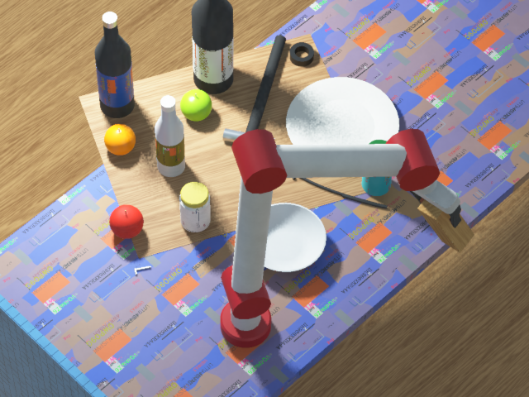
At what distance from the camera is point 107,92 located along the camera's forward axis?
4226 millimetres

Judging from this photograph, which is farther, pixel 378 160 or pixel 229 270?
pixel 229 270

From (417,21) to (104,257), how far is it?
36.20 inches

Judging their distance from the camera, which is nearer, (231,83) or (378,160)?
(378,160)

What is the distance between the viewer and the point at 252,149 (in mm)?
3509

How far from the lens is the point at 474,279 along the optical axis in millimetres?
5026

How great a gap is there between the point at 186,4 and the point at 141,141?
1305mm

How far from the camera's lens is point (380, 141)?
4.12m

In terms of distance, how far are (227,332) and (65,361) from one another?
0.38m

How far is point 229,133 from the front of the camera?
4.25 metres

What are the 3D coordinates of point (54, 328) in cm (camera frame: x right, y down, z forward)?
(-42.4, 26.3, 401.4)

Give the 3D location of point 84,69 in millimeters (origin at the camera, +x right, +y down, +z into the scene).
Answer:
(-487, -351, 5379)

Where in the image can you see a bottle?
(114,71)

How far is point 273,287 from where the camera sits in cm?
407.3

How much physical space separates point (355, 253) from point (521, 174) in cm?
41.3

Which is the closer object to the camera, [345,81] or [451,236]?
[451,236]

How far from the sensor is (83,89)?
17.523ft

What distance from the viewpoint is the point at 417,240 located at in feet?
13.58
